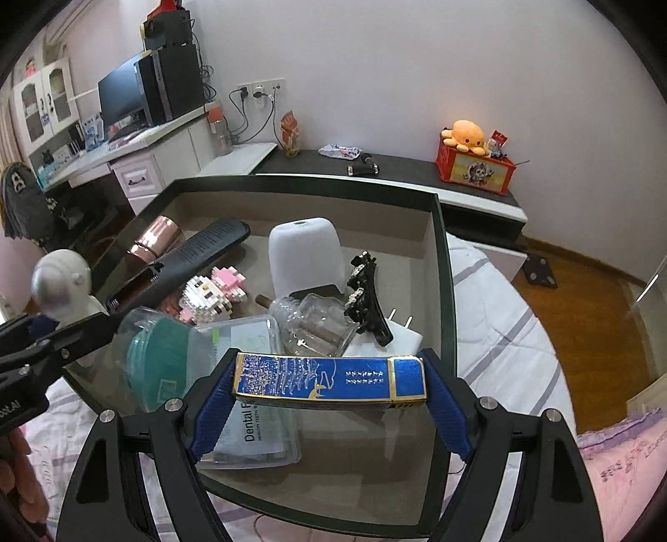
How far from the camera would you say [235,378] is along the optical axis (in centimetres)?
9.7

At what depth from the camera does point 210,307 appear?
0.162 metres

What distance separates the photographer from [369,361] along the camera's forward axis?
0.102 m

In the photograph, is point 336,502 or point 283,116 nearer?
point 336,502

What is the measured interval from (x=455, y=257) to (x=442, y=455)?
18.5cm

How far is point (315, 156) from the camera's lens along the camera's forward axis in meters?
1.089

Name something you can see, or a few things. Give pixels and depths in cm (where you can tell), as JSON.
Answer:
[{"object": "glass bottle", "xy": [317, 325]}, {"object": "blue case", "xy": [329, 382], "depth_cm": 9.6}, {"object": "dark-rimmed box", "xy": [438, 234], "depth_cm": 17.7}]

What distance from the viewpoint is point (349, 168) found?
94.8cm

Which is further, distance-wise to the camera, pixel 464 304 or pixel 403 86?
pixel 403 86

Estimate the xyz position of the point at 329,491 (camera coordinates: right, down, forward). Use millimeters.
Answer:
(0, 116, 111)

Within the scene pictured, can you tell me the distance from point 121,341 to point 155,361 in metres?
0.029

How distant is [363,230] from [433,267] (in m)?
0.083

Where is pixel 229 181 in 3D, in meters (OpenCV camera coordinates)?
(-0.102, -0.106, 0.234)

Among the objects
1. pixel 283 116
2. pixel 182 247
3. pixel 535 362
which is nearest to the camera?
pixel 535 362

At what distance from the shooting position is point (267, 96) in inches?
38.11

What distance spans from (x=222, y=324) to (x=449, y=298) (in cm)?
13.5

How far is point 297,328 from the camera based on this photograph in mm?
152

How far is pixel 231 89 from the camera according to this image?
0.942 m
